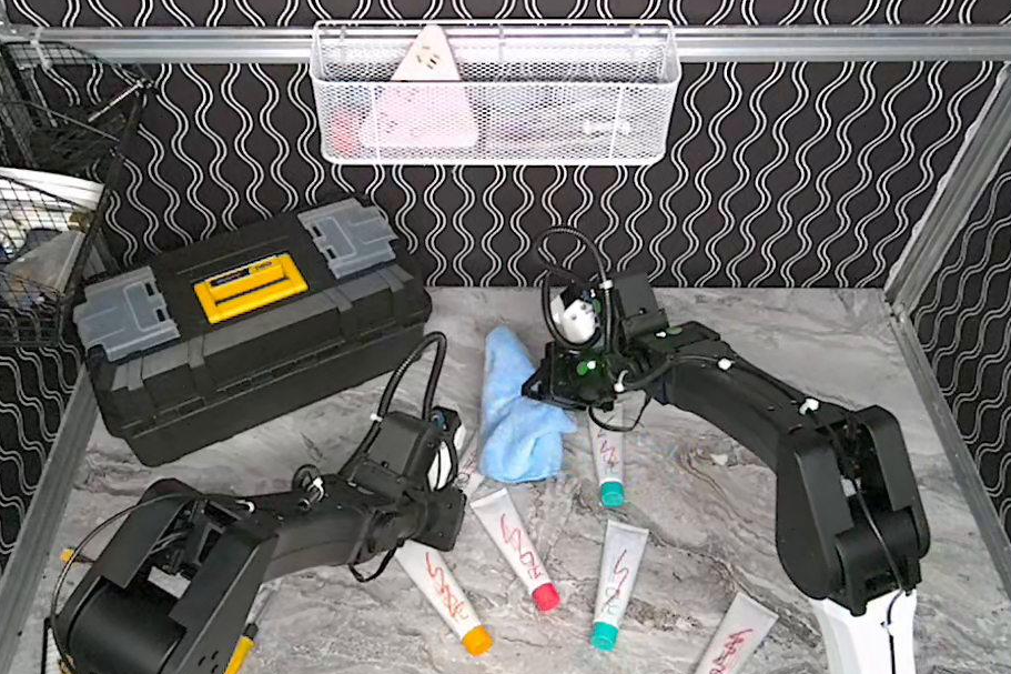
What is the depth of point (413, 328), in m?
1.052
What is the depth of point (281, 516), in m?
0.589
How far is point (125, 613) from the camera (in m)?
0.503
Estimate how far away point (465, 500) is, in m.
0.878
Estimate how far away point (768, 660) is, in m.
0.889
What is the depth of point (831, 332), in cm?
118.5
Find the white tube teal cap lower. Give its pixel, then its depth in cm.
(622, 551), 95.3 cm
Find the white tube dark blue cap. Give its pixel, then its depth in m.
(750, 621), 0.912 m
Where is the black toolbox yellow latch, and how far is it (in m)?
(253, 329), 0.963 m
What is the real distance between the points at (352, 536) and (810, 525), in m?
0.353
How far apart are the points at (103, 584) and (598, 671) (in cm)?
55.1
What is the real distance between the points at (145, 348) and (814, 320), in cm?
91.1
